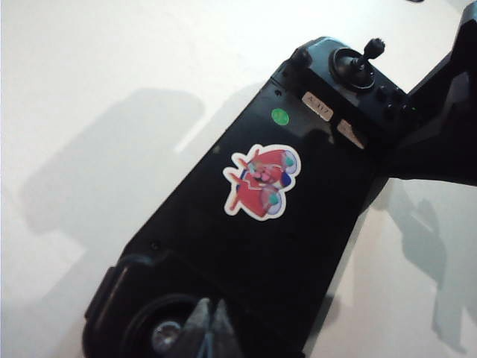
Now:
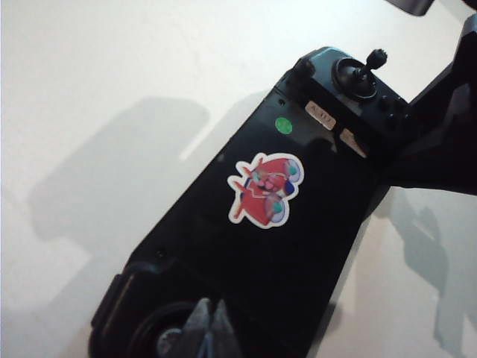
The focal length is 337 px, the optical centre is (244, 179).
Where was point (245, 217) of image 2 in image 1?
[241, 209]
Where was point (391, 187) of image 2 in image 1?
[389, 179]
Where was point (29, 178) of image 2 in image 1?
[22, 171]
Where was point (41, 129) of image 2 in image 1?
[33, 121]
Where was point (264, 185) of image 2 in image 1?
[260, 177]
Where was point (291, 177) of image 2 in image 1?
[287, 168]
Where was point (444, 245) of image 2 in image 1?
[443, 237]
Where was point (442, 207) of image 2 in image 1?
[441, 199]
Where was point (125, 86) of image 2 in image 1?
[119, 78]
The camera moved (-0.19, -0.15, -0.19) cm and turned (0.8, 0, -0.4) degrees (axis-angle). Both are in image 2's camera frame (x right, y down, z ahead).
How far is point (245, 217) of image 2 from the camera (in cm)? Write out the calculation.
Match in image 1: (241, 209)
Lens distortion: small
With the camera's turn undone = (241, 209) rotated by (-0.8, 0, 0.4) degrees = (241, 214)
Parallax in x = 241 − 245 = -4 px, too small to triangulate
Depth ≈ 15.1 cm
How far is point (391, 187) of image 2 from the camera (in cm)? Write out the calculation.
Match in image 1: (389, 179)
Lens distortion: small
With the camera's turn undone = (389, 179) rotated by (-0.8, 0, 0.4) degrees = (389, 185)
Parallax in x = 389 − 391 = -2 px, too small to triangulate
Depth ≈ 24.0 cm
